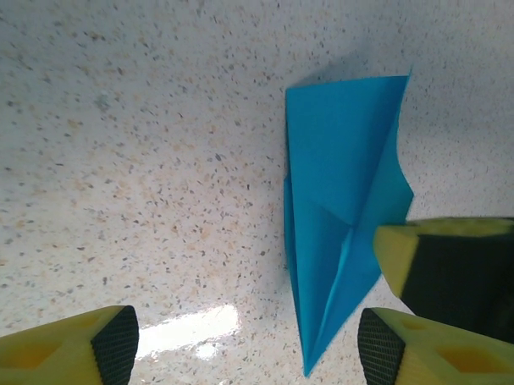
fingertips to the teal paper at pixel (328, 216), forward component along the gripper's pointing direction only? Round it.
0.13 m
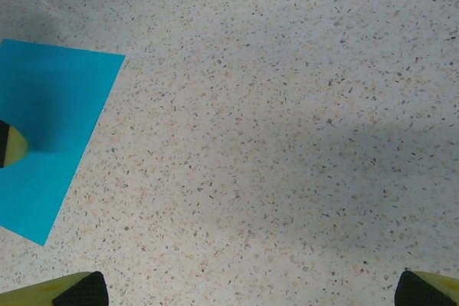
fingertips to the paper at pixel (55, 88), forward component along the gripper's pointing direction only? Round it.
0.25 m
